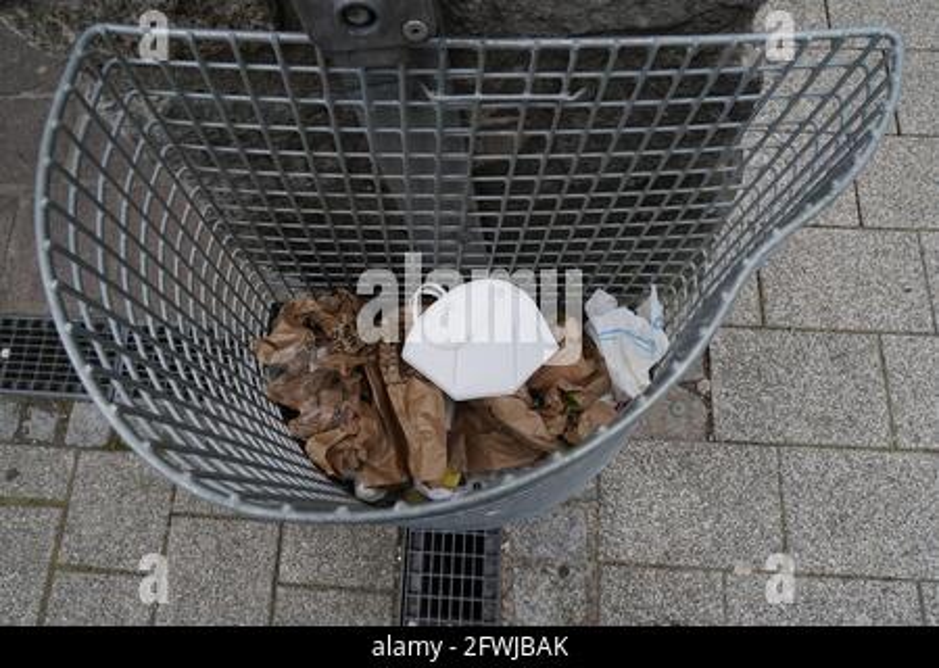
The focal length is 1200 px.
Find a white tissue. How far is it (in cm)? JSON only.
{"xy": [627, 341], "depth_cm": 114.3}
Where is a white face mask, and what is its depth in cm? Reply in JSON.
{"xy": [478, 339], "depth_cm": 108.5}
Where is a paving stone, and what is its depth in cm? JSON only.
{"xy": [823, 604], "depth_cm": 131.8}
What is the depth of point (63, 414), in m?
1.40
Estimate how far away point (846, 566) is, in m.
1.33
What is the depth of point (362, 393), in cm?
117.0
